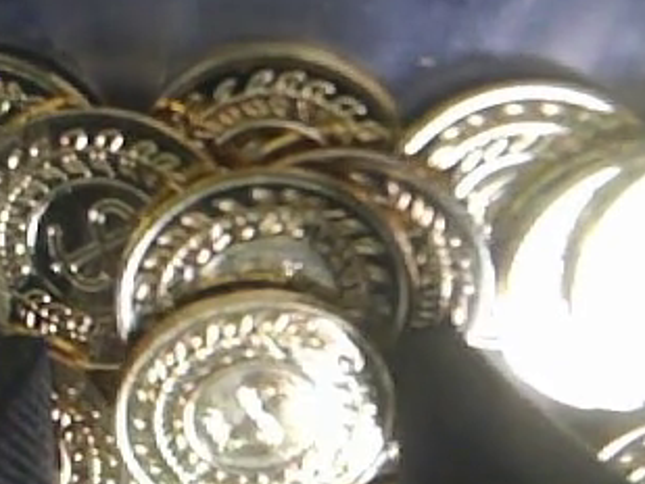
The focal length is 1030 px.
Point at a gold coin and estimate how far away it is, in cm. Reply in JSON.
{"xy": [257, 103], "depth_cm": 11.0}
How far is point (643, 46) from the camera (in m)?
0.109
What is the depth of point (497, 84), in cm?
11.2
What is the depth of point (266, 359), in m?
0.112
